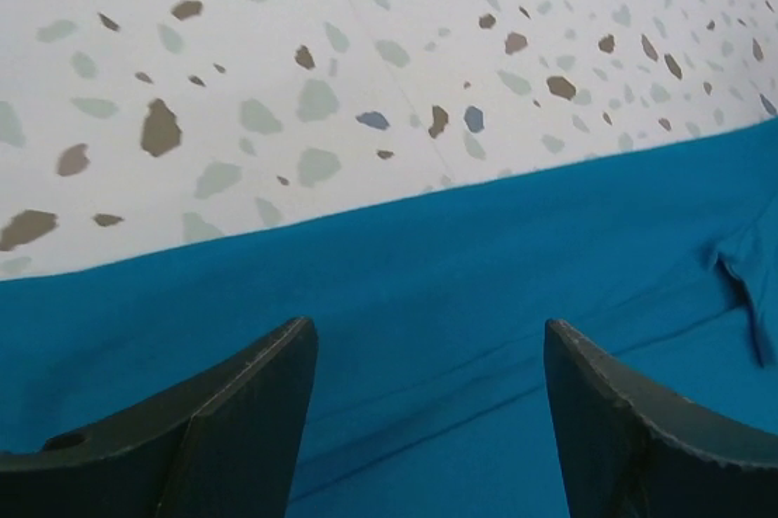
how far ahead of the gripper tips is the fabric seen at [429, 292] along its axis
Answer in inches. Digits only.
2.5
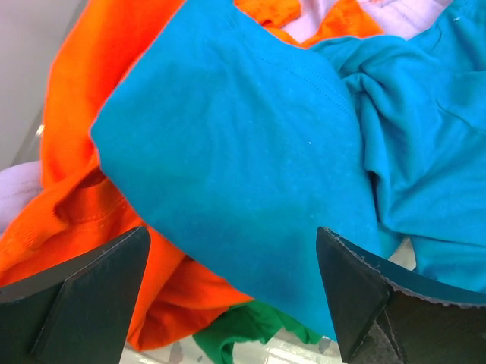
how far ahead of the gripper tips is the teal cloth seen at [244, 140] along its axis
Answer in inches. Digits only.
2.1
